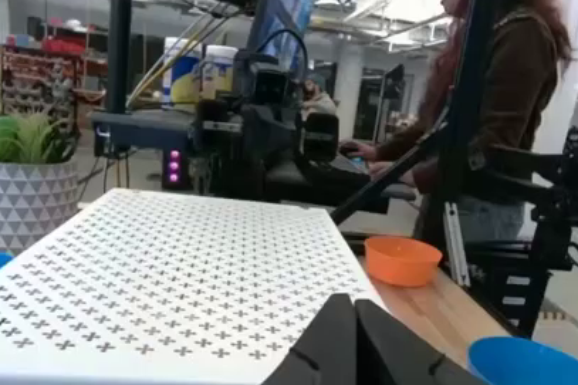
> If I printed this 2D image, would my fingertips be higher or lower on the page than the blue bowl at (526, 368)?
Higher.
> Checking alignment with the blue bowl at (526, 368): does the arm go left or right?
Right.
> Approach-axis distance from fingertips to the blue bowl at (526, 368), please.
Roughly 0.287m.
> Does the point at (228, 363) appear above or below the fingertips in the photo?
Below.
